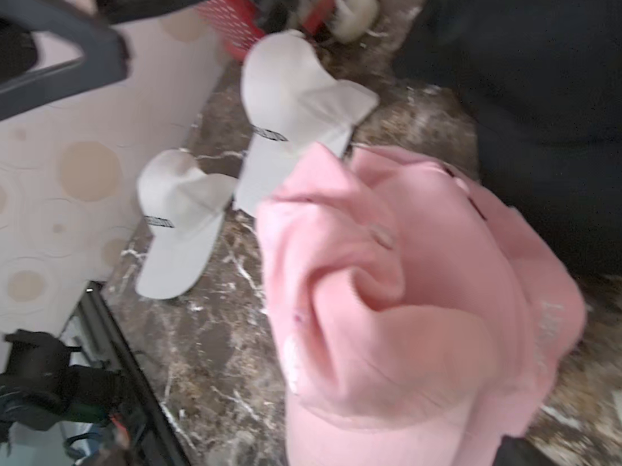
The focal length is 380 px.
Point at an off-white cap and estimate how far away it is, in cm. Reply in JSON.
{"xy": [185, 197], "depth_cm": 48.4}
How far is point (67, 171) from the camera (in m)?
0.676
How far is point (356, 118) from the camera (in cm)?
40.1
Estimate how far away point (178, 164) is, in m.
0.488
